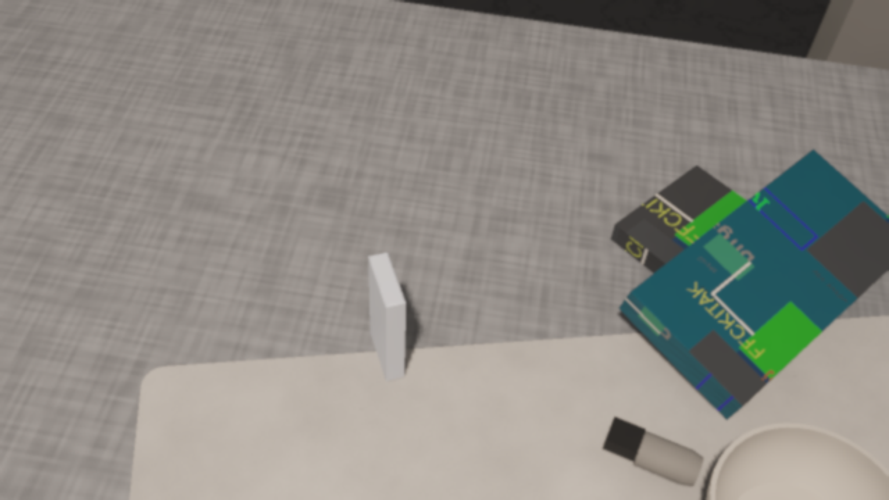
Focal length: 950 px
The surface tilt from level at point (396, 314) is 90°.
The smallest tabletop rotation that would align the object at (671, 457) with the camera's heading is 69°.
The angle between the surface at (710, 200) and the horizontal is 0°.
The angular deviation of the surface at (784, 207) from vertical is 79°.
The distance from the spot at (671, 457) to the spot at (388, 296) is 16 cm.
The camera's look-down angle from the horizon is 50°.
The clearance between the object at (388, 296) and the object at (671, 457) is 11 cm.
